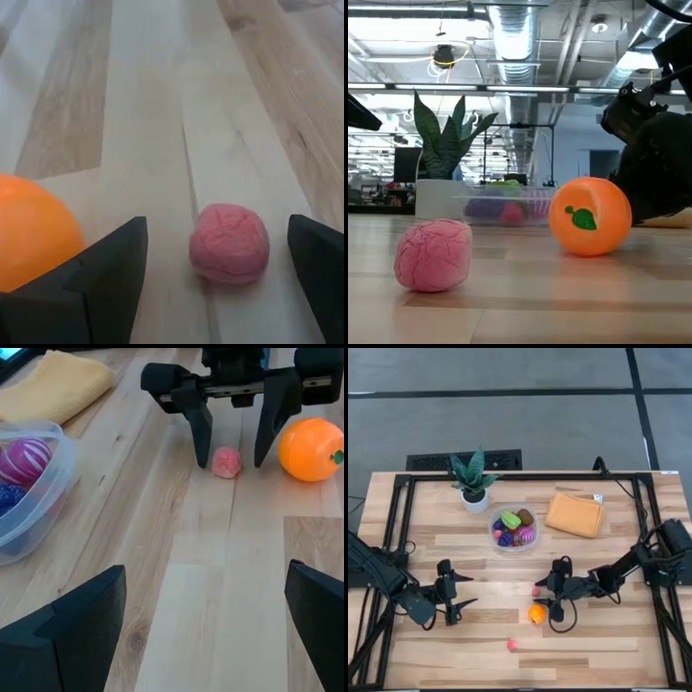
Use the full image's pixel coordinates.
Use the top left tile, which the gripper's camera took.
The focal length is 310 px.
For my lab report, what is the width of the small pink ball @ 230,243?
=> 1 inch
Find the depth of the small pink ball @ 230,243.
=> 4 inches
